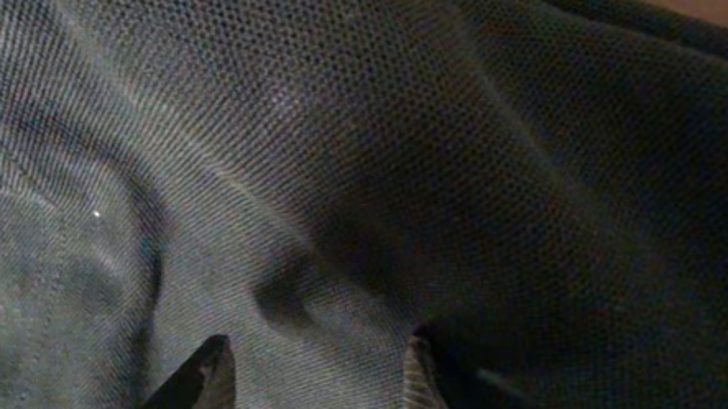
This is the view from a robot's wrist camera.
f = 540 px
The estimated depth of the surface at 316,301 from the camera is 113 mm.
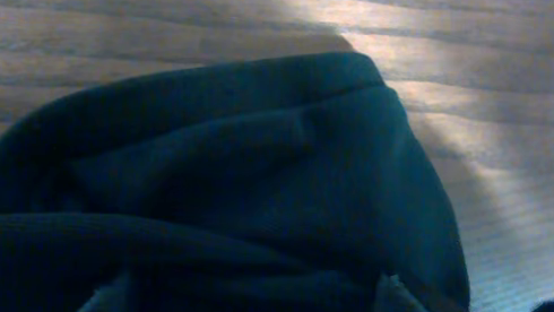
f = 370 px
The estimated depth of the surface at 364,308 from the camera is 118 mm.
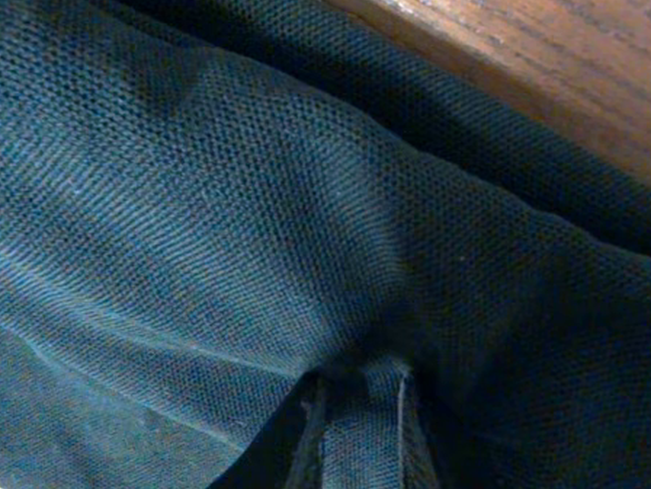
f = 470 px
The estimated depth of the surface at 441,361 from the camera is 87 mm.
